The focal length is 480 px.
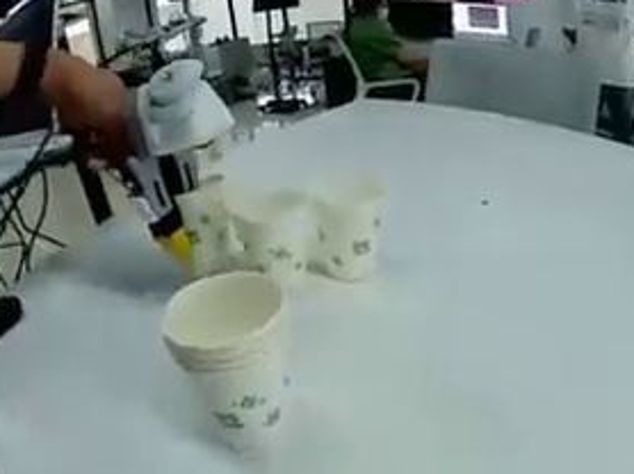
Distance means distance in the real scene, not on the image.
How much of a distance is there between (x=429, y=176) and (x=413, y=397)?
1.510ft

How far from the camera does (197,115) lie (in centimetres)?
37.2

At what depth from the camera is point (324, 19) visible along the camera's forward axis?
5.309 m

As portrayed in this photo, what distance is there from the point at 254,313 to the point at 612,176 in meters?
0.734

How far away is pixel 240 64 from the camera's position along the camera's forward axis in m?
5.231

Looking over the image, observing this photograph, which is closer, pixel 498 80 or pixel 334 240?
pixel 334 240

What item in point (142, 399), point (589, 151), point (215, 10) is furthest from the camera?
point (215, 10)

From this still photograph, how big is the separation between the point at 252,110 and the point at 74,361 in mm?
4696

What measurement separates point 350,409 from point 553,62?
1.035 metres

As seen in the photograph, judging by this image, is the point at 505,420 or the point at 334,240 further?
the point at 334,240

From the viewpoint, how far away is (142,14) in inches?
214.97

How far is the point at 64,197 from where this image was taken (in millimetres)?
3045

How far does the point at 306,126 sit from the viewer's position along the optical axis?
1.062m

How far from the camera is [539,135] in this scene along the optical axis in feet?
3.120

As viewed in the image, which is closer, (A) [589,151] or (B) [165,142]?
(B) [165,142]

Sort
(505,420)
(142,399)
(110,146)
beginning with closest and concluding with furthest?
(505,420) < (142,399) < (110,146)

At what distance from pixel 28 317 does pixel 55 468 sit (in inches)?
10.24

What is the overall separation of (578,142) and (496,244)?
58.4 cm

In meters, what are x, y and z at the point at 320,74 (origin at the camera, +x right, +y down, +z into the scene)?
(0.033, -1.799, 5.028)

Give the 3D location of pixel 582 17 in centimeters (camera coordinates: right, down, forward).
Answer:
(122.6, -117.8, 191.7)

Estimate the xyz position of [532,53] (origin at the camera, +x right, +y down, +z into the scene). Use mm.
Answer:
(500, -481, 1032)

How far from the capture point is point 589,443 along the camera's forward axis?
0.269m

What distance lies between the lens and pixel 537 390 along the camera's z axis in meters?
0.318
